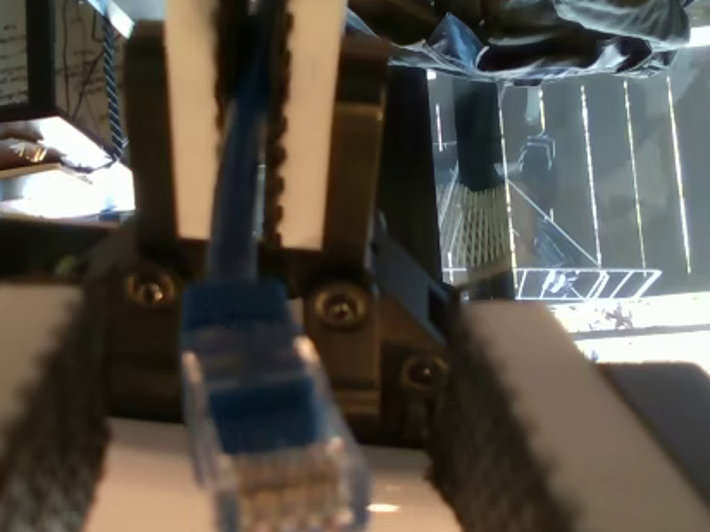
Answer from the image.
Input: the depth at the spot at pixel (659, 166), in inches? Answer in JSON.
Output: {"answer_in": 115.9}
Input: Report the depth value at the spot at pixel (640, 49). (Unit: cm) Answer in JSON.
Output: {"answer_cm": 205.9}
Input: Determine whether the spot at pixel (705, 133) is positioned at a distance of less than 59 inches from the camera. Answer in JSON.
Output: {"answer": false}
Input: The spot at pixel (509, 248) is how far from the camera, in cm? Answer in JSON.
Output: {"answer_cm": 290.5}
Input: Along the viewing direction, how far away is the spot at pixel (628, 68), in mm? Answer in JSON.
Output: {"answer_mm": 2087}
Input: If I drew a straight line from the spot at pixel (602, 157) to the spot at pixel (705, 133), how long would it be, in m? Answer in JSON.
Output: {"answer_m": 0.269}
